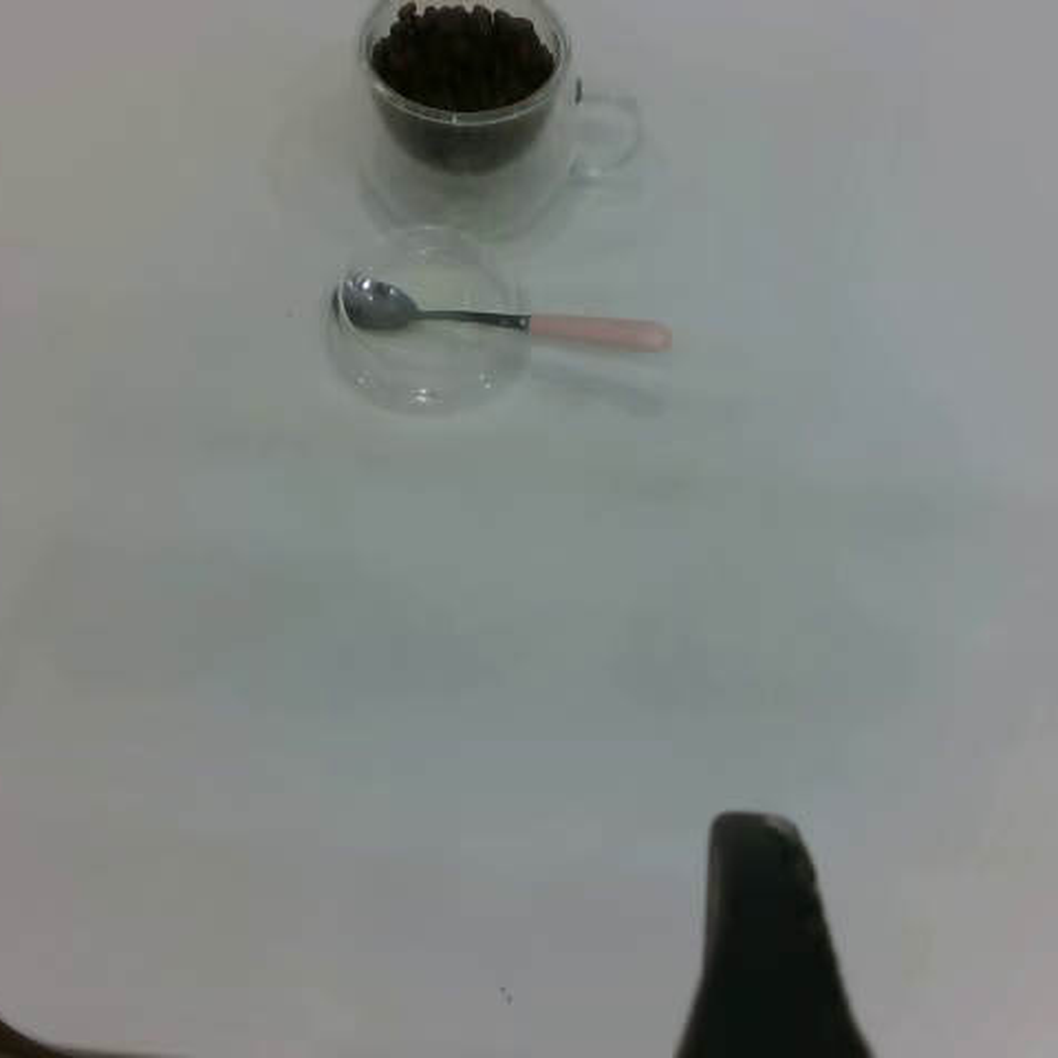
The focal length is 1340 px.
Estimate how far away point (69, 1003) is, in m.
0.447
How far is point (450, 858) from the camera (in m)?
0.475
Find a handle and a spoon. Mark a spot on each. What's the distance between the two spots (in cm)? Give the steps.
Handle: at (642, 336), depth ≈ 58.2 cm
Spoon: at (378, 307), depth ≈ 58.6 cm
Gap in the image plane ≈ 11.6 cm
Depth gap = 58.6 − 58.2 = 0.4 cm
Straight-line distance = √(gap in the image plane² + depth gap²) = √(11.6² + 0.4²) = 11.6 cm
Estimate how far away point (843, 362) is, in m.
0.588
